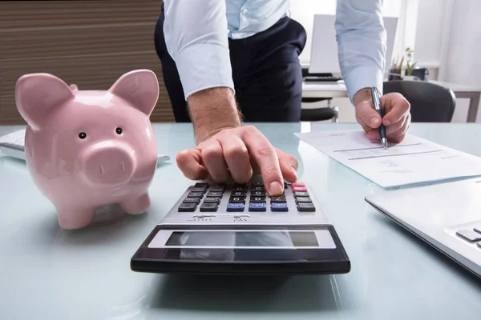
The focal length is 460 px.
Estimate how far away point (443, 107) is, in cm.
142.7
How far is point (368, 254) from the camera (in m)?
0.426
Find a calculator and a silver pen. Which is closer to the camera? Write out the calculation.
Calculator: at (243, 234), depth ≈ 41.1 cm
Silver pen: at (379, 111), depth ≈ 84.0 cm
Depths: 41.1 < 84.0
Closer: calculator
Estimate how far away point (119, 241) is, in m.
0.446
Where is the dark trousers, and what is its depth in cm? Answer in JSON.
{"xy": [251, 72], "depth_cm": 111.7}
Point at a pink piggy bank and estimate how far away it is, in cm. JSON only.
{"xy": [90, 143], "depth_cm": 42.9}
